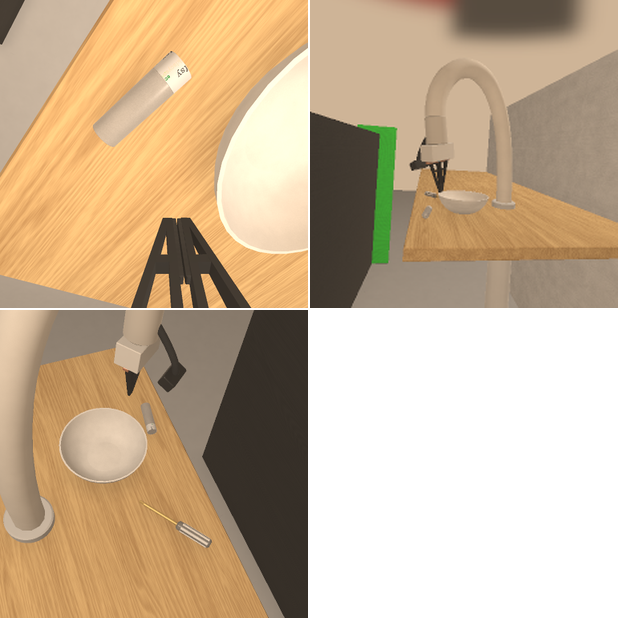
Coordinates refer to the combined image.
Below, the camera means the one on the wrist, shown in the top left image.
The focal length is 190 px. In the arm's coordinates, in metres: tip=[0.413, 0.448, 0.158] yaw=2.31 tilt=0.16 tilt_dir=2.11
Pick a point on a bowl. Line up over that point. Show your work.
Bowl: pixel (268, 162)
Where the gripper would land: (152, 151)
Offset right in the image ~ 0.109 m
Offset up in the image ~ -0.018 m
Image right, in the arm's axes = (cos(yaw), sin(yaw)) = (cos(2.31), sin(2.31)) = (-0.674, 0.739)
Image up, in the arm's axes = (-sin(yaw), cos(yaw)) = (-0.739, -0.674)
Move = offset right * image right + offset up * image up = 0.109 * (-0.674, 0.739) + (-0.018) * (-0.739, -0.674) = (-0.060, 0.093) m
Target = tip + move = (0.413, 0.448) + (-0.060, 0.093) = (0.353, 0.541) m
Distance to move = sqrt((-0.060)**2 + 0.093**2) = 0.111 m
Already lined up (within 0.02 m)? 0.111 >= 0.02, so no
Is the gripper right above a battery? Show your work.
Battery: pixel (142, 99)
Where the gripper would land: (152, 151)
Offset right in the image ~ -0.009 m
Offset up in the image ~ 0.046 m
Image right, in the arm's axes = (cos(yaw), sin(yaw)) = (cos(2.31), sin(2.31)) = (-0.674, 0.739)
Image up, in the arm's axes = (-sin(yaw), cos(yaw)) = (-0.739, -0.674)
Move = offset right * image right + offset up * image up = -0.009 * (-0.674, 0.739) + 0.046 * (-0.739, -0.674) = (-0.028, -0.038) m
Target = tip + move = (0.413, 0.448) + (-0.028, -0.038) = (0.385, 0.410) m
Distance to move = sqrt((-0.028)**2 + (-0.038)**2) = 0.047 m
Lined up (within 0.02 m)? 0.047 >= 0.02, so no
